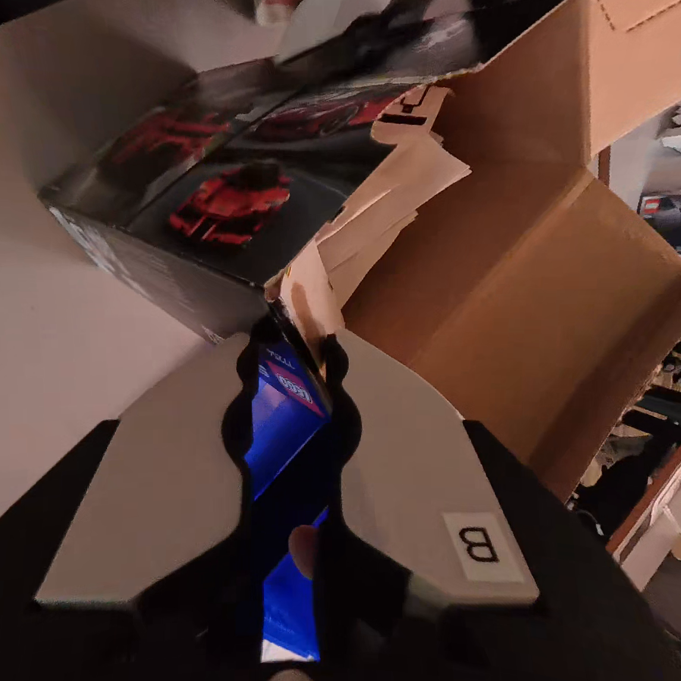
<question>Depth of the spot at x=462, y=473 from the viewer? Answer in a sentence.</question>
<answer>From the look of it, the spot at x=462, y=473 is 8 centimetres from the camera.</answer>
<question>How far from the camera would you say the spot at x=339, y=38 is? Answer in a sentence.</question>
<answer>From the look of it, the spot at x=339, y=38 is 20 centimetres from the camera.</answer>
<question>closer to camera: the spot at x=212, y=24 or the spot at x=612, y=398? Answer in a sentence.</question>
<answer>Between the spot at x=212, y=24 and the spot at x=612, y=398, the one closer to the camera is the spot at x=612, y=398.</answer>
<question>Is the separation between the spot at x=625, y=337 and the camera under 30 centimetres? (yes/no)</question>
<answer>yes</answer>
<question>From the spot at x=212, y=24, how far is the spot at x=625, y=337? Answer in a sentence.</question>
<answer>The estimated distance from the spot at x=625, y=337 to the spot at x=212, y=24 is 33 centimetres.</answer>
